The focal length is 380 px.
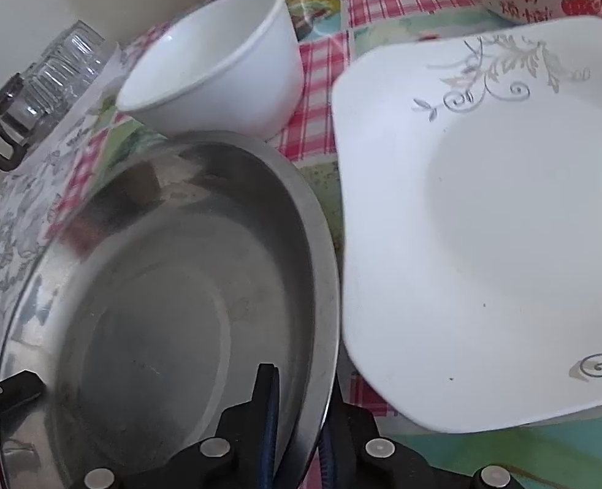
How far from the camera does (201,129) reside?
0.194 m

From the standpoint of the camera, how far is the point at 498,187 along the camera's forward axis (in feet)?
0.438

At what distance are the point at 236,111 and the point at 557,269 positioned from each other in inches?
6.42

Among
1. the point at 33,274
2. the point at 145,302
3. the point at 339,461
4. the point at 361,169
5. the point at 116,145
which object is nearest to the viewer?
the point at 339,461

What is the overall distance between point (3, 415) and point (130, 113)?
20.0cm

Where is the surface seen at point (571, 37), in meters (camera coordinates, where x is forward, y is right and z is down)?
(0.129, 0.133, -0.106)

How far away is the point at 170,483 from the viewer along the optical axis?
62 mm

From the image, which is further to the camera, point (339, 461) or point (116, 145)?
point (116, 145)

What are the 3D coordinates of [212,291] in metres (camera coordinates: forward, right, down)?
(0.172, -0.041, 0.022)

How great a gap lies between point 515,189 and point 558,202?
0.019 meters

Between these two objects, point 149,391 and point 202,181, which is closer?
point 149,391

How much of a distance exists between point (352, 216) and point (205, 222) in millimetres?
93

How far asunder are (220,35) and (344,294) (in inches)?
8.50

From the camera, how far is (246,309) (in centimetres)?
15.9

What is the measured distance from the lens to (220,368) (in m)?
0.150

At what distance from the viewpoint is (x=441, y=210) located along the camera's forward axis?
0.457ft

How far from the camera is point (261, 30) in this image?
0.160 metres

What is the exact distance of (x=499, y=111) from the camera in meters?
0.149

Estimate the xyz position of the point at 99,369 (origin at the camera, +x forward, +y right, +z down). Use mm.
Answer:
(183, -114, 69)

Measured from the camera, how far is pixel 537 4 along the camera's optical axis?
0.149 meters

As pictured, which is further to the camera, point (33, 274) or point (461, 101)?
point (33, 274)

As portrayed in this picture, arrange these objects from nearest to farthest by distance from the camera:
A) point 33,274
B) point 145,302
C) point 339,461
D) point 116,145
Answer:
point 339,461, point 145,302, point 33,274, point 116,145
